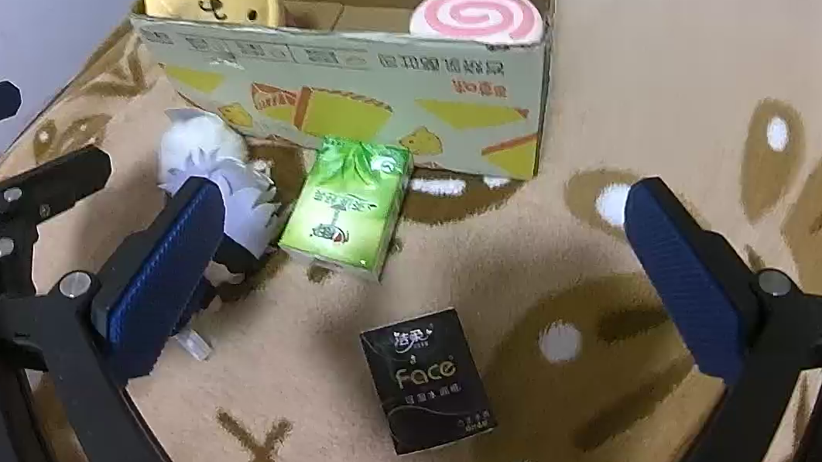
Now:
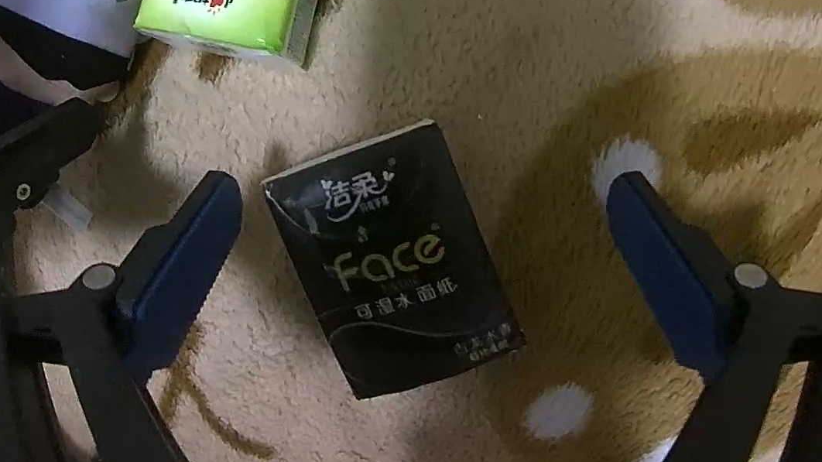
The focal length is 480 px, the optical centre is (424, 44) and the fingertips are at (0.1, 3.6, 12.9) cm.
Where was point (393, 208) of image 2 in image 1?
[430, 347]
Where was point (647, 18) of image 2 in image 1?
[576, 259]
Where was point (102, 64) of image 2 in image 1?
[242, 259]
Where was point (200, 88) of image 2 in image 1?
[309, 285]
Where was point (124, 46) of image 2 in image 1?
[259, 251]
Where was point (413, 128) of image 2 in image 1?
[442, 311]
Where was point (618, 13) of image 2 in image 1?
[560, 257]
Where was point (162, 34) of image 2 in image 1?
[297, 251]
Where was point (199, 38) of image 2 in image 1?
[323, 257]
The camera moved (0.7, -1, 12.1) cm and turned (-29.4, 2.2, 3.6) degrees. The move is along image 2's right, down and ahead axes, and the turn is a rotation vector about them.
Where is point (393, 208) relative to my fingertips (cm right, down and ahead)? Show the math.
In image 1: (430, 347)
Lens distortion: too large to triangulate
Depth ≈ 10.6 cm
Right of the camera ≈ -0.7 cm
Down from the camera ≈ 3.8 cm
From the fingertips = (right, down, depth) − fingertips = (-0.7, 3.8, 10.6) − (0.1, 3.6, 12.9) = (-0.8, 0.2, -2.3) cm
Between the fingers? yes
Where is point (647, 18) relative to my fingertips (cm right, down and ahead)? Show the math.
In image 1: (576, 259)
Lens distortion: too large to triangulate
Depth ≈ 13.3 cm
Right of the camera ≈ 6.7 cm
Down from the camera ≈ -0.8 cm
From the fingertips = (right, down, depth) − fingertips = (6.7, -0.8, 13.3) − (0.1, 3.6, 12.9) = (6.6, -4.4, 0.4) cm
Between the fingers? no
